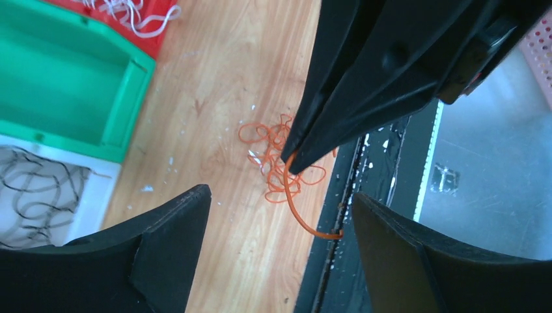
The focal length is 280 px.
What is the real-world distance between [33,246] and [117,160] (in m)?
0.12

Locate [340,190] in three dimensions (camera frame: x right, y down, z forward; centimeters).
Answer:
(8.8, 4.6, 41.5)

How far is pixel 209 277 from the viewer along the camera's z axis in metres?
0.35

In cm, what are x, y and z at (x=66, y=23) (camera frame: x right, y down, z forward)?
(-19.6, -12.4, 25.4)

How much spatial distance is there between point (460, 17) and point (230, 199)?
12.40 inches

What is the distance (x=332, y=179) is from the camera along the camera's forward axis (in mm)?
412

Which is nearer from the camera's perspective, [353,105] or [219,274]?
[353,105]

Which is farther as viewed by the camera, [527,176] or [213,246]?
[527,176]

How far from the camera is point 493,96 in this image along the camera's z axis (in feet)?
1.69

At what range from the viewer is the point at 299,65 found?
0.40 metres

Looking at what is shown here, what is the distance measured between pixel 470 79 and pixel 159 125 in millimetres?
321

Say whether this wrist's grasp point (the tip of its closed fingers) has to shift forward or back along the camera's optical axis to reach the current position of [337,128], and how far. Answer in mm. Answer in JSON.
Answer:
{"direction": "back", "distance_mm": 27}

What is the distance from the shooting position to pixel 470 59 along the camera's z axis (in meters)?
0.10

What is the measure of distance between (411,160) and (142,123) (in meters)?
0.39

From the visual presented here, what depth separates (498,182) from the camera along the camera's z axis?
50.3 cm

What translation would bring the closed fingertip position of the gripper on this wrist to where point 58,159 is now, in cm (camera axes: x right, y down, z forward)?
(-19.4, -1.8, 9.3)

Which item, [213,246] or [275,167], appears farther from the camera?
[275,167]

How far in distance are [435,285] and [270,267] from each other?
0.33 meters

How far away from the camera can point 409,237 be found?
8.5 centimetres

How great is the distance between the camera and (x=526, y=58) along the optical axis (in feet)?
1.77

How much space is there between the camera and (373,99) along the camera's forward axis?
124mm

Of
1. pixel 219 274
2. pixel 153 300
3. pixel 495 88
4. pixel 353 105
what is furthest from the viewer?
pixel 495 88

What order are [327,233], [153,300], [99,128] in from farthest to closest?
[327,233] > [99,128] > [153,300]

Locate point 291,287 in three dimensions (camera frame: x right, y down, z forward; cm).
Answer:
(1.4, 17.3, 37.8)

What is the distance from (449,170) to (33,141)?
54.8 cm

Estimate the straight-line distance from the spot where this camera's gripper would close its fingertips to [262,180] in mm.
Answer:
227

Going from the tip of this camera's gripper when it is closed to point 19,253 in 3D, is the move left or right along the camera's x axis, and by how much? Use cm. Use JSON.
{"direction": "left", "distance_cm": 4.0}
